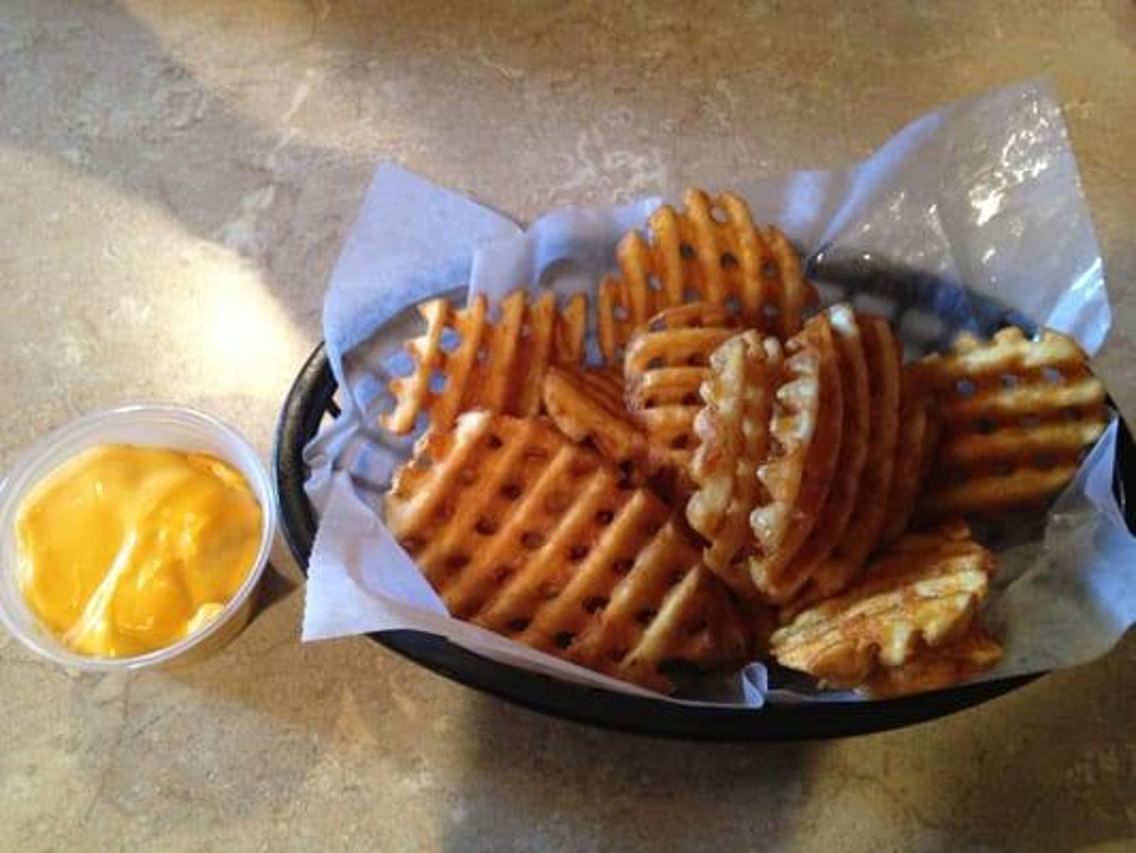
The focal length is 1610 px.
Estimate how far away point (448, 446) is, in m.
0.39
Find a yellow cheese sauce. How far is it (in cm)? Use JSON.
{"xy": [135, 546], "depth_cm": 40.8}
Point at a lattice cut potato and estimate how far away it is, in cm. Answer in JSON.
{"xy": [561, 553], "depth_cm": 37.5}
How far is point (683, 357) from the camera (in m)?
0.39
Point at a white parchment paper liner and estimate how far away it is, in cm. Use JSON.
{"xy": [885, 210], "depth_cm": 45.2}
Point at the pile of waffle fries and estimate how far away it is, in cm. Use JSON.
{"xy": [727, 465], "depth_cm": 36.1}
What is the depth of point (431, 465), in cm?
39.0
